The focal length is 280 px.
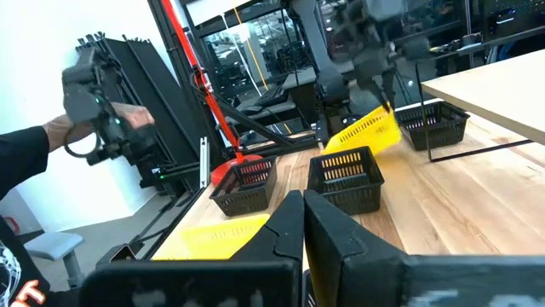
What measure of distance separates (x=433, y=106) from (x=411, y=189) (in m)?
0.314

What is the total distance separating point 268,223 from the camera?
0.075 metres

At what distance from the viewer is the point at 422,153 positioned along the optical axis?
54.6 centimetres

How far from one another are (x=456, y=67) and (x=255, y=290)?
9.915 feet

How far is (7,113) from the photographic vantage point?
7.069 feet

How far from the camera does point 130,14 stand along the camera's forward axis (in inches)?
86.31

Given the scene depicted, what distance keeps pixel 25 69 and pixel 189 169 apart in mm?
2138

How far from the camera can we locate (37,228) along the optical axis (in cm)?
280.8

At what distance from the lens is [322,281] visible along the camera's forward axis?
7.6 cm

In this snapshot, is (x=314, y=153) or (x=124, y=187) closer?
(x=314, y=153)

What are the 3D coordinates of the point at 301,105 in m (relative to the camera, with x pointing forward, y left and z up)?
(1.173, -0.096, 0.209)

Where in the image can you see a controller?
(101, 119)

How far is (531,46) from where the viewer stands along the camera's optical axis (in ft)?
7.293

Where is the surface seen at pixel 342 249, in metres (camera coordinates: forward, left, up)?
(0.062, -0.014, -0.021)

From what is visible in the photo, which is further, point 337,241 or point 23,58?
point 23,58

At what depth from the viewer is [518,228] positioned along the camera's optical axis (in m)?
0.312

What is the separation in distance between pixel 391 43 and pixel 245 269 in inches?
20.14

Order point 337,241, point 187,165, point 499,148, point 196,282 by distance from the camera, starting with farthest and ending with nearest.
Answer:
point 187,165 > point 499,148 > point 337,241 > point 196,282
